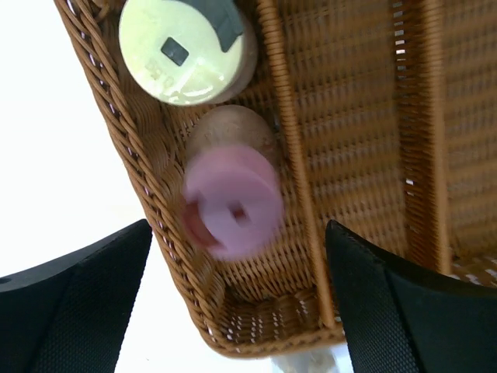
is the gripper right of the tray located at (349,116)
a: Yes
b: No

b: No

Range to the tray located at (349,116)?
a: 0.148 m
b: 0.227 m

b: 0.227 m

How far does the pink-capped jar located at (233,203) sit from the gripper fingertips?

0.017 m

